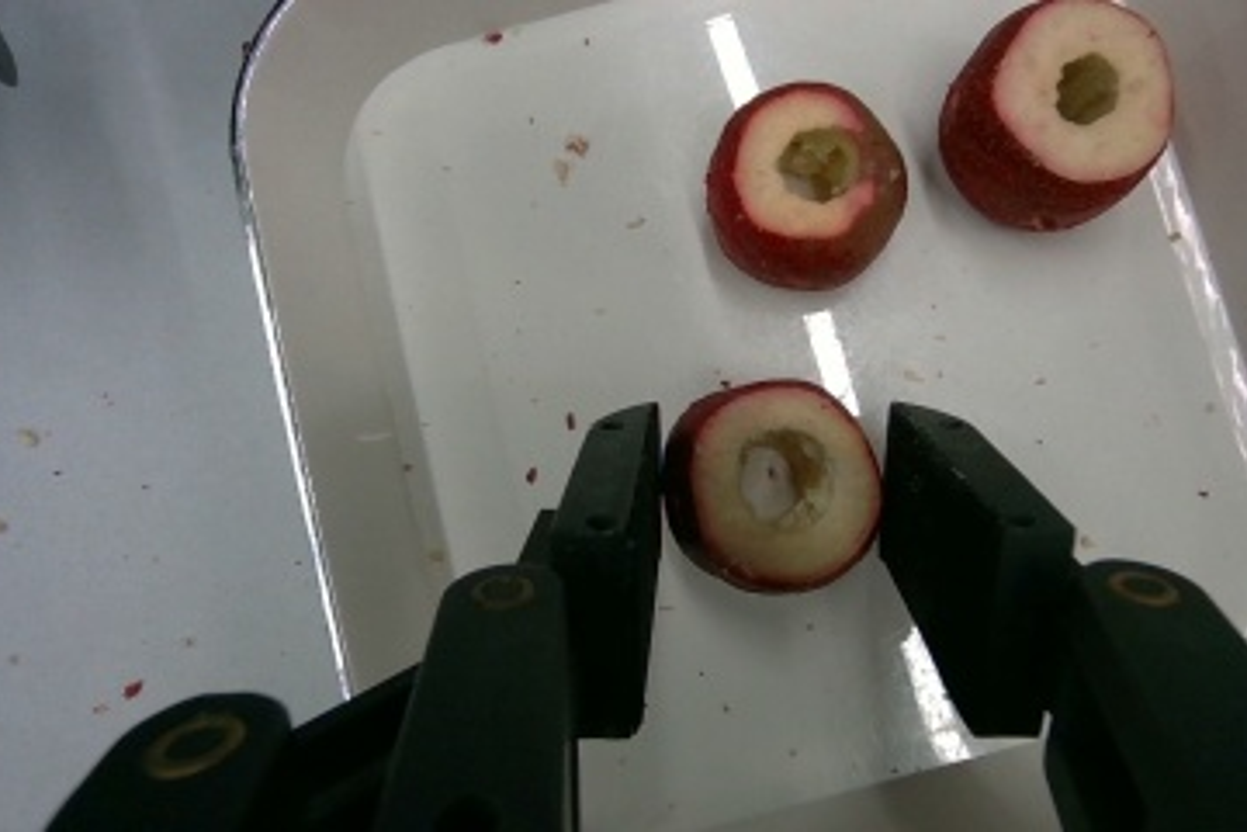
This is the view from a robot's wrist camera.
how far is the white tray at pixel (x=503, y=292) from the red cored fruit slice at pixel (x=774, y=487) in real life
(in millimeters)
61 millimeters

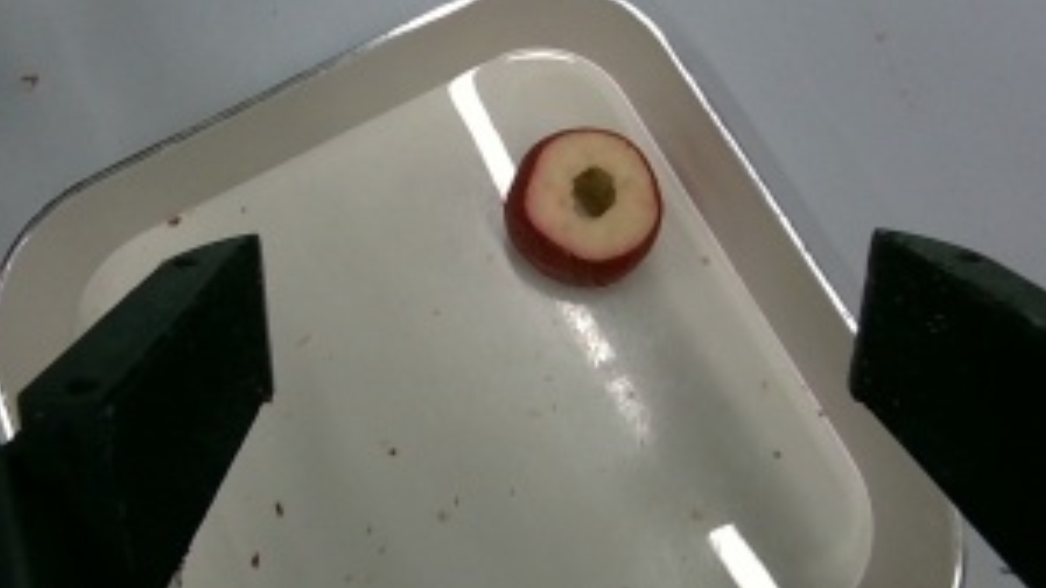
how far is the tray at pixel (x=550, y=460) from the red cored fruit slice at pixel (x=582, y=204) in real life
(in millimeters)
51 millimeters

